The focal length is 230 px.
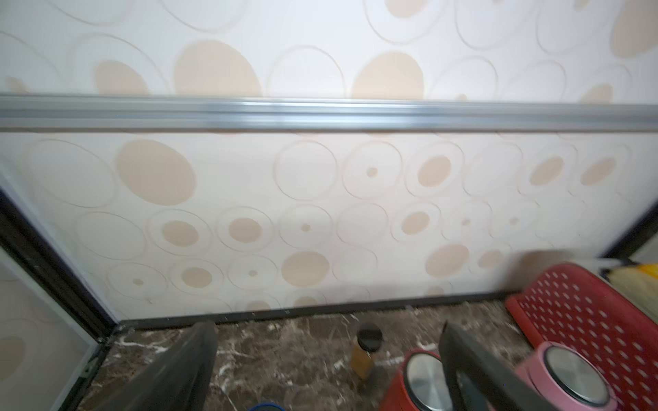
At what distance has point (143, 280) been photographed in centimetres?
46.1

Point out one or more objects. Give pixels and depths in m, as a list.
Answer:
- small brown bottle [366,350]: 0.382 m

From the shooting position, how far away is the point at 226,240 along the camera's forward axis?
434 millimetres

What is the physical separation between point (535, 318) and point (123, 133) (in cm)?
80.6

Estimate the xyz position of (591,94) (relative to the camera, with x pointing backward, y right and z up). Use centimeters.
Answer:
(-34.7, 40.2, 15.7)

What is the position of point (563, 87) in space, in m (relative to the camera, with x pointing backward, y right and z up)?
(-0.337, 0.349, 0.162)

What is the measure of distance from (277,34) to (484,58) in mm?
269

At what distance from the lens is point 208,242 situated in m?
0.431

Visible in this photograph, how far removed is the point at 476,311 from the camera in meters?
0.554

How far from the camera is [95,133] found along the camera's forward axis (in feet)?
1.006

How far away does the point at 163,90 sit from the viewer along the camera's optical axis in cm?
28.6

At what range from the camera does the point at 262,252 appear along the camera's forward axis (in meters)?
0.464

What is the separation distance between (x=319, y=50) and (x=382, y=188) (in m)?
0.227

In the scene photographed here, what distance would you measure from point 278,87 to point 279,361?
1.497ft

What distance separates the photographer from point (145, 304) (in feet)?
1.629

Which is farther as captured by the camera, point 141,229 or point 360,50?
point 141,229

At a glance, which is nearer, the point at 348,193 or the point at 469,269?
the point at 348,193

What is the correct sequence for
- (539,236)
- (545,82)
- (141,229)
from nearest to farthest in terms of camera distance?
(545,82) < (141,229) < (539,236)
